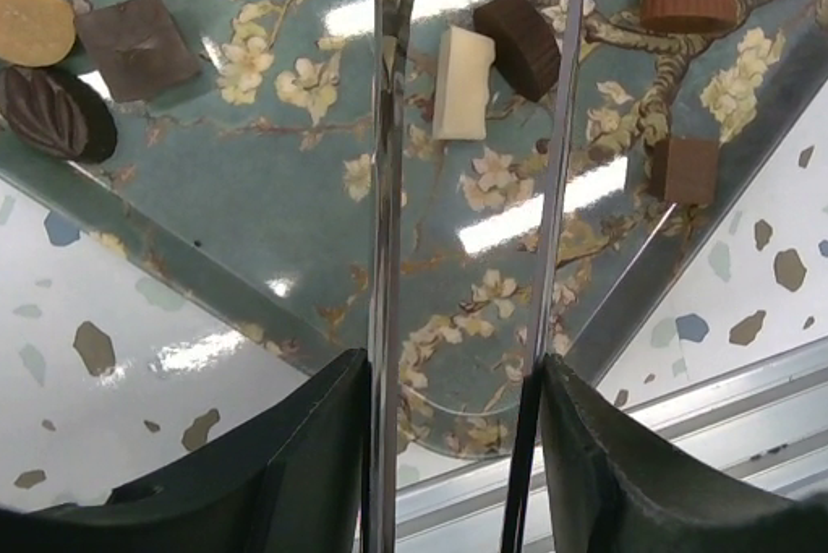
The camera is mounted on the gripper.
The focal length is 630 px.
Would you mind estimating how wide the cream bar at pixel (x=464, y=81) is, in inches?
0.7

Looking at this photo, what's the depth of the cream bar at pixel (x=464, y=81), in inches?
8.1

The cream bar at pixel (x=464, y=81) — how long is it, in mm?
35

